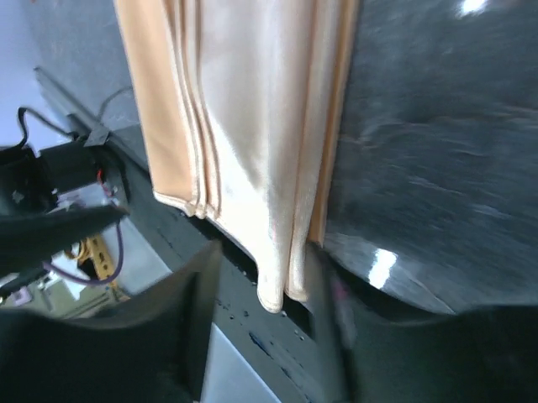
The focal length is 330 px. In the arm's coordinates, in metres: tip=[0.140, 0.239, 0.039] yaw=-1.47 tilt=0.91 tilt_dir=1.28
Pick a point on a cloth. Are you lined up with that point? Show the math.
Cloth: at (239, 79)
Going straight down, the gripper lands at: (298, 229)
Error right in the picture ≈ -0.045 m
Error up in the picture ≈ 0.064 m
Picture right, in the arm's axes = (cos(yaw), sin(yaw)) = (cos(-1.47), sin(-1.47)) = (0.101, -0.995)
Picture up, in the arm's axes = (-sin(yaw), cos(yaw)) = (0.995, 0.101)
Move = error right × picture right + error up × picture up = -0.045 × (0.101, -0.995) + 0.064 × (0.995, 0.101) = (0.059, 0.051) m
Target = tip + move = (0.140, 0.239) + (0.059, 0.051) = (0.199, 0.290) m
Length of the move = √(0.059² + 0.051²) = 0.078 m
Lined up (within 0.02 m)? 0.078 ≥ 0.02, so no
